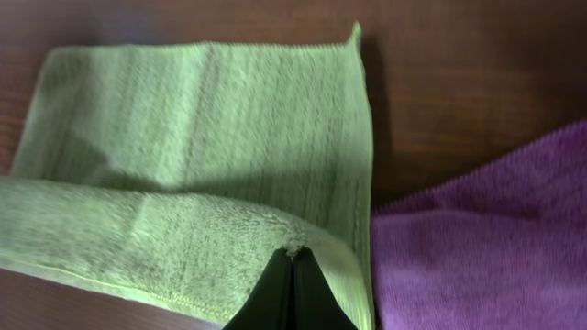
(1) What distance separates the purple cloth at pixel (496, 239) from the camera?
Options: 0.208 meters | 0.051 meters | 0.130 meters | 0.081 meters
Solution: 0.130 meters
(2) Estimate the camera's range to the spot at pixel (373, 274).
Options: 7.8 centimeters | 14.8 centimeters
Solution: 14.8 centimeters
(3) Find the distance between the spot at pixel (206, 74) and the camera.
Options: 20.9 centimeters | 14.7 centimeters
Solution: 20.9 centimeters
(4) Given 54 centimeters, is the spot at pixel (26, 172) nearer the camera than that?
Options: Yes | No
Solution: Yes
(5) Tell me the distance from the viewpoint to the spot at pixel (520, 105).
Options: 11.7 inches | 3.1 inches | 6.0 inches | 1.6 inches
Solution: 6.0 inches
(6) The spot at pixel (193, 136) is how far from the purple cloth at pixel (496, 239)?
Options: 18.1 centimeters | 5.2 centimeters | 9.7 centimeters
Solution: 18.1 centimeters
